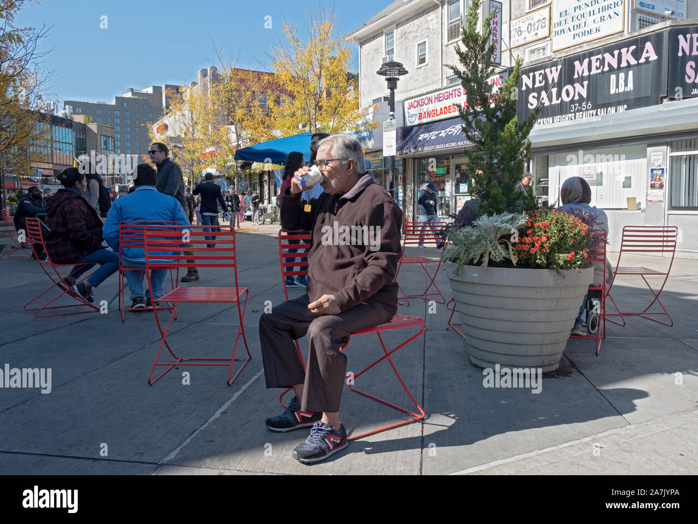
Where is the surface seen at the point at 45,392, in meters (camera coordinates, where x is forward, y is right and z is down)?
(3.46, -2.02, 0.87)

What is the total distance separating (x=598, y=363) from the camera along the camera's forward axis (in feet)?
13.3

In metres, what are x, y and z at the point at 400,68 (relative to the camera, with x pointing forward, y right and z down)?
(12.90, 1.28, -4.80)

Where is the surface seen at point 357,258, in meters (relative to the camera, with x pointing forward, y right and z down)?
(2.88, 0.05, -0.02)

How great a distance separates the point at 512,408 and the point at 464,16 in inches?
725

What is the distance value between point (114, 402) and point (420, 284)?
5070 mm

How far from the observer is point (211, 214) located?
9931 millimetres

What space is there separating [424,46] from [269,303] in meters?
18.9

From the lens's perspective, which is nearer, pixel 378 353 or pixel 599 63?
pixel 378 353

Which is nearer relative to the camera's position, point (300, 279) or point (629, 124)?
point (300, 279)

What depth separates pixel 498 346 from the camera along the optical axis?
372cm

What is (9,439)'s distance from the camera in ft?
9.15

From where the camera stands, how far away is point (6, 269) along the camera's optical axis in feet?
30.6

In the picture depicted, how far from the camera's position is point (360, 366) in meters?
4.02

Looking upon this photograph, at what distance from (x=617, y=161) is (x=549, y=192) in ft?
7.05

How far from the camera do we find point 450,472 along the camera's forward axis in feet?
8.08

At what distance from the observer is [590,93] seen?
43.3 feet

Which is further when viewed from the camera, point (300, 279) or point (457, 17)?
point (457, 17)

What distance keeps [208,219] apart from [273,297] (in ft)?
13.1

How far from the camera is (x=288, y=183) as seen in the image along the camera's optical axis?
21.4ft

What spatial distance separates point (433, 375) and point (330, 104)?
15.4m
